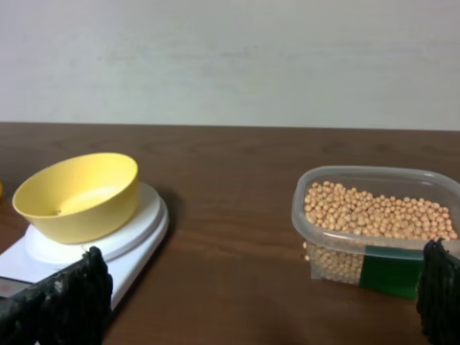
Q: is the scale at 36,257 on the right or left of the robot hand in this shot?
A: left
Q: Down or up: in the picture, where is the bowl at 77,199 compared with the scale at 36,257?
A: up
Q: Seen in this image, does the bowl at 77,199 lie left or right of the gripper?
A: left
